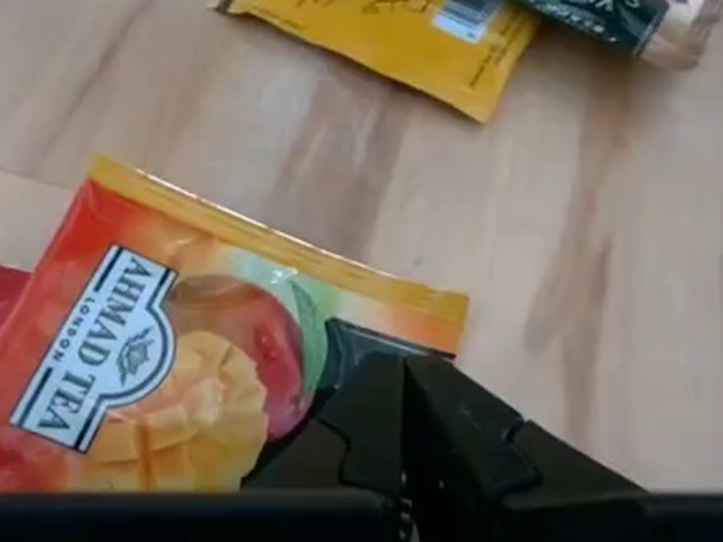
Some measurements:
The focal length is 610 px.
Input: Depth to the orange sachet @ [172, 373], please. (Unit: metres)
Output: Depth: 0.096 m.
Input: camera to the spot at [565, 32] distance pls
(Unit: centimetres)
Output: Its depth is about 14.9 cm.
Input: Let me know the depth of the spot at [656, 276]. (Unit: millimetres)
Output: 122 mm, roughly.
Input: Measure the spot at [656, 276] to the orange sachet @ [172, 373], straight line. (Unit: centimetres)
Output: 9.4 cm
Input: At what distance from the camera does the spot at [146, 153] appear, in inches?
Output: 5.1 in.
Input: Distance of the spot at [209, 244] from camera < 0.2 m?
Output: yes
